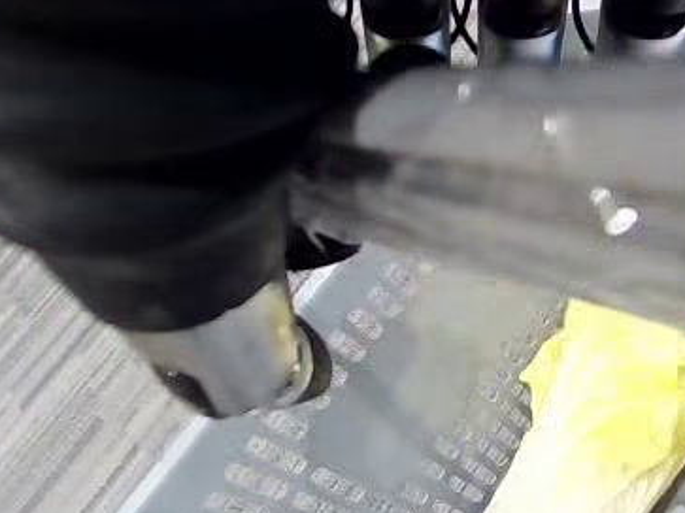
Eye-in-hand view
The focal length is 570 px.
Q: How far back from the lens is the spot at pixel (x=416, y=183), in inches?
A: ~2.7 in.
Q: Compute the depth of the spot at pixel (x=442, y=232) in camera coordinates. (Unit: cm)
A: ~7.0 cm.
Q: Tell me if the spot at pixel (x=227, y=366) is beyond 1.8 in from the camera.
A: Yes.
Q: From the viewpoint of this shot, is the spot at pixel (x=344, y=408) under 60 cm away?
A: Yes.
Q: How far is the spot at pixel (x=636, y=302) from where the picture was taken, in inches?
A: ~2.3 in.
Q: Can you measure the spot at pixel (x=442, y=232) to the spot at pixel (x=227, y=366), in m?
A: ~0.040 m.
